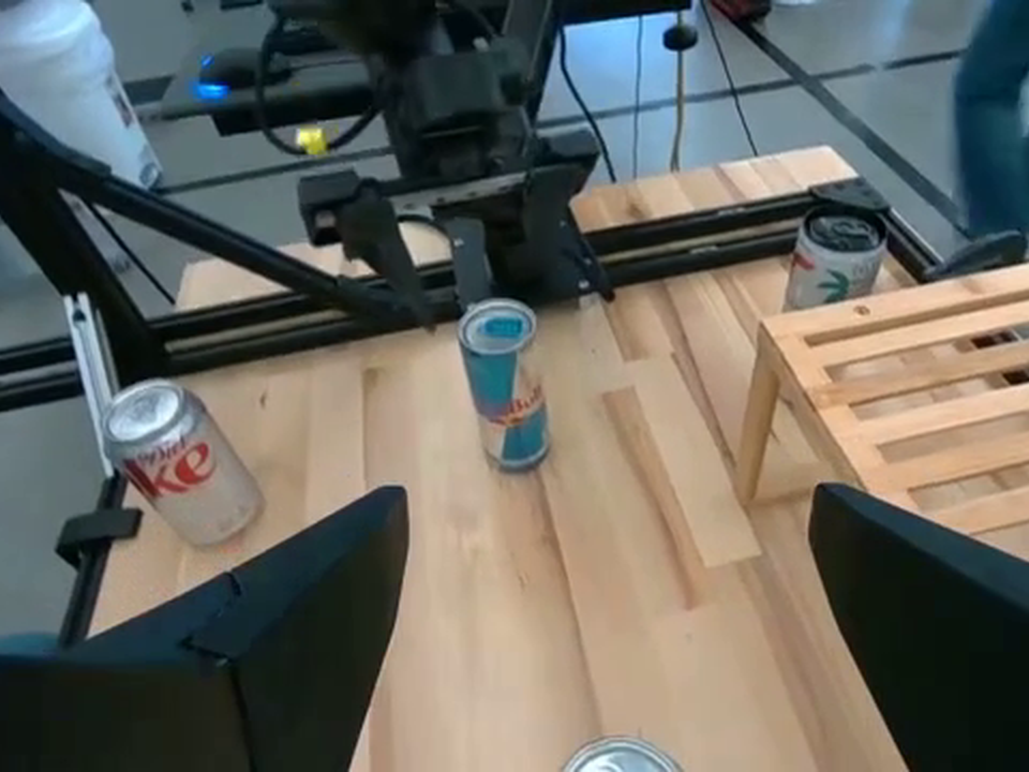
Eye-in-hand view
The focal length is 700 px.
How far should the jaws open to grab the blue canned beverage at pixel x=498, y=324? I need it in inches. No need to be exact. 2
distance from the silver can at pixel x=168, y=449 to the blue canned beverage at pixel x=498, y=324? I need it in inches. No need to be exact. 9
Tell me how long the silver can at pixel x=168, y=449 is, end to end. I need it in inches. No need to be exact. 5
